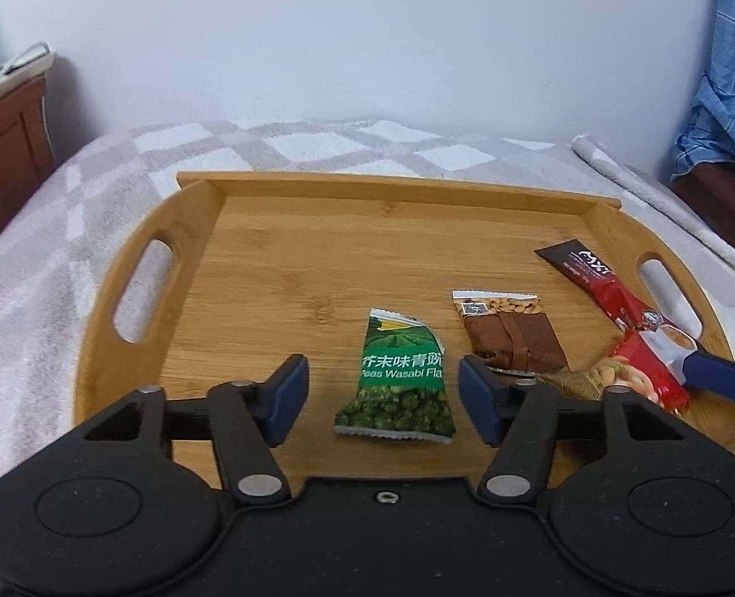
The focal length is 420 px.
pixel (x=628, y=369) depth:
17.1 centimeters
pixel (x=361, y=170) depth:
38.5 centimeters
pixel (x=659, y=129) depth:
53.0 centimeters
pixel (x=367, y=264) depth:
26.8 centimeters
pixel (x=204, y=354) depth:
21.0 centimeters
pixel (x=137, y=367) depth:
18.8 centimeters
